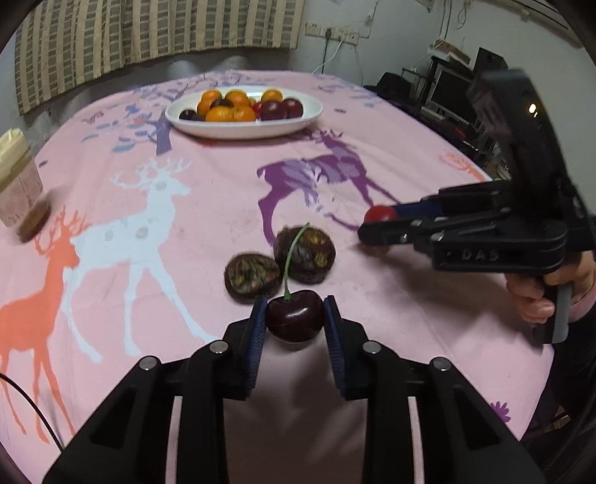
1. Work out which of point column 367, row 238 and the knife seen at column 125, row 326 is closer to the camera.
Knife not visible.
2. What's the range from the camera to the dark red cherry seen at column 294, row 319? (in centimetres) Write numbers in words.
Eleven centimetres.
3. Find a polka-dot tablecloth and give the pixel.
Not found.
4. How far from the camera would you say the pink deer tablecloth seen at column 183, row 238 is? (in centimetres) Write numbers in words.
Seventeen centimetres.
